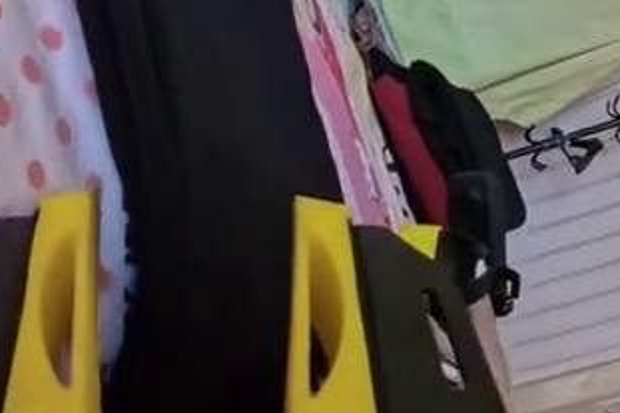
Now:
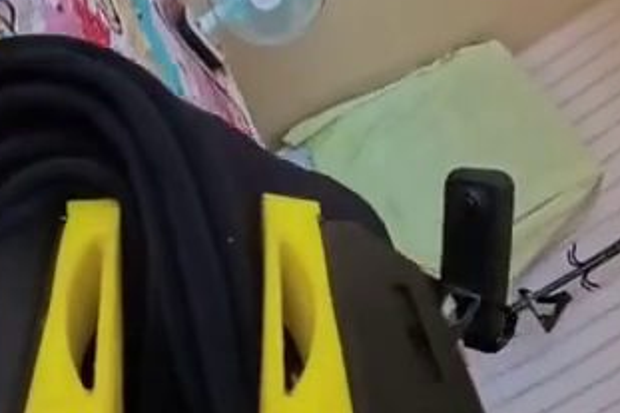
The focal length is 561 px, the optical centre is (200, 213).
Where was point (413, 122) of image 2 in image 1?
out of view
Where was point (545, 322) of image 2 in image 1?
[574, 163]
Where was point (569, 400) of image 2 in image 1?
[582, 247]
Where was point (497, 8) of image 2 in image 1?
out of view
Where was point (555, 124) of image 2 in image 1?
out of view
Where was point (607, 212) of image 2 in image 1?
out of view
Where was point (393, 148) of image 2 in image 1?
out of view
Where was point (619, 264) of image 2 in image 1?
out of view
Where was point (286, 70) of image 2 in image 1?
out of view
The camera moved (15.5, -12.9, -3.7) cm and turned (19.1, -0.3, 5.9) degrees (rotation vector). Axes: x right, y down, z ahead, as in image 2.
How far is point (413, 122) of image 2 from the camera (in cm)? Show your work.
In image 1: out of view, so can't triangulate
Depth ≈ 233.7 cm
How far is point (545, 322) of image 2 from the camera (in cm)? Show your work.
In image 1: (574, 163)
Lens distortion: too large to triangulate
Depth ≈ 198.1 cm
